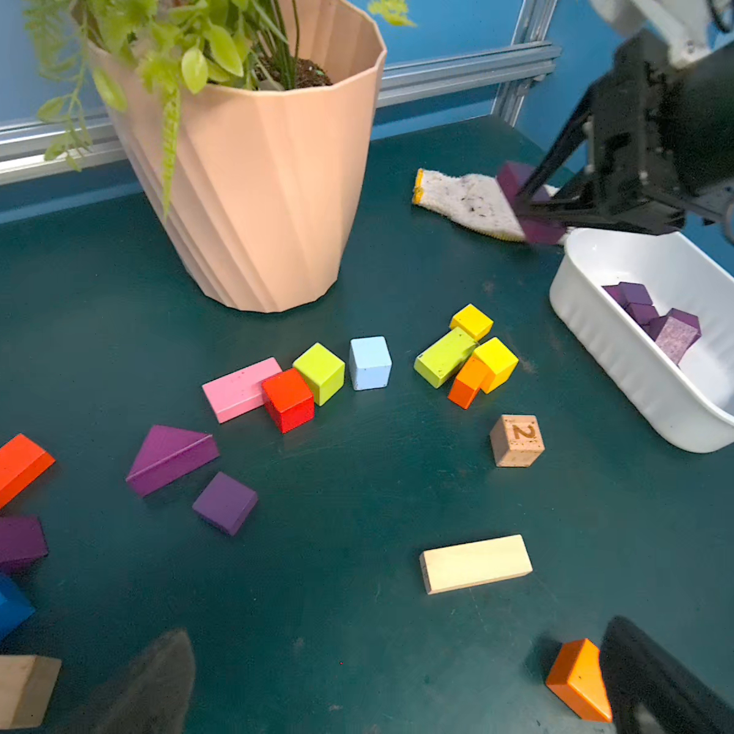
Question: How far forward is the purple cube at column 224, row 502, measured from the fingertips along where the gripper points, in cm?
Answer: 15.3 cm

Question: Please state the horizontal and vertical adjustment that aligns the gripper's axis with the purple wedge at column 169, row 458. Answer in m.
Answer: 0.148 m to the left, 0.067 m down

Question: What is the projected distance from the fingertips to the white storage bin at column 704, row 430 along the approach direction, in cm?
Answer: 23.1 cm

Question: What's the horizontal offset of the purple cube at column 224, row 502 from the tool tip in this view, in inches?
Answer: 4.4 in to the left

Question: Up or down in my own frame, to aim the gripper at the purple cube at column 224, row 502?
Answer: Down

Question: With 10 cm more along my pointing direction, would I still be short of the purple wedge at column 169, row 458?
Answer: Yes

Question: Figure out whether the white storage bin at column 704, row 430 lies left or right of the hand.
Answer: Right

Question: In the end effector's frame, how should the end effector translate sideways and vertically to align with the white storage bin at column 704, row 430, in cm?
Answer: 25.9 cm to the right, 8.8 cm down

